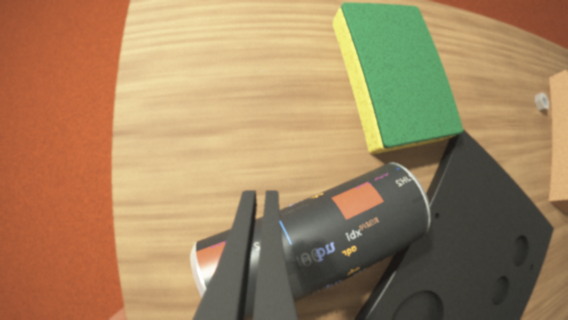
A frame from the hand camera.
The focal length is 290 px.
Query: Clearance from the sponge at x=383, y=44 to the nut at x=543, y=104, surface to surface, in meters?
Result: about 0.175 m
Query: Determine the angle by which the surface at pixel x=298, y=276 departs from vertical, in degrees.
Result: about 77 degrees
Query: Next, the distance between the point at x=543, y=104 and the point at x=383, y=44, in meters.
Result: about 0.238 m
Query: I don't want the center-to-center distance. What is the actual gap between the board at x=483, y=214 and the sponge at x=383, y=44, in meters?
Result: about 0.006 m
